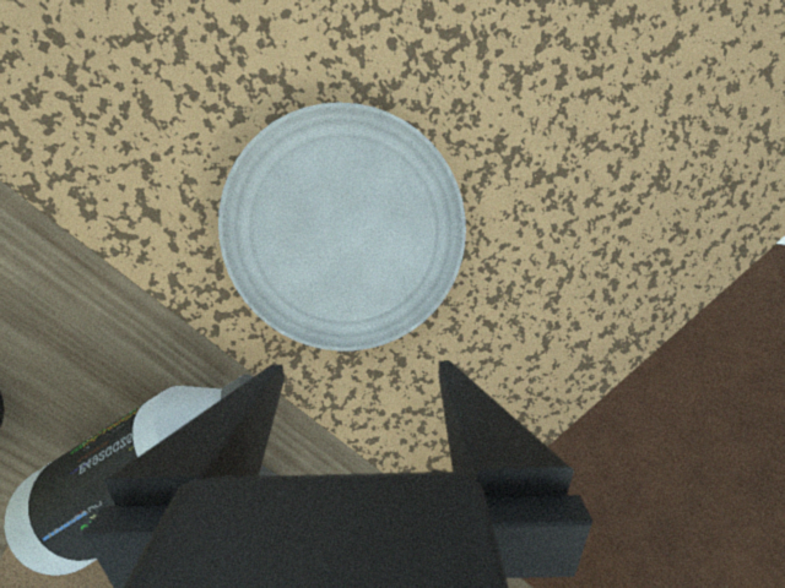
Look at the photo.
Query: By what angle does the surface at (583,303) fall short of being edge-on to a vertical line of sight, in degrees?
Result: 90
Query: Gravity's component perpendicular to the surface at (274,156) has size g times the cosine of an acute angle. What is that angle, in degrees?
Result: 20
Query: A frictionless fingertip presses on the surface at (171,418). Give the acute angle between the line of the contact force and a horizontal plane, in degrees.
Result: 33
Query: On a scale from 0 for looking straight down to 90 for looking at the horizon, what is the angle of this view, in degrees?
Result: 14
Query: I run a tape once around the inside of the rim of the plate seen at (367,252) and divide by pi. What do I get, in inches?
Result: 6
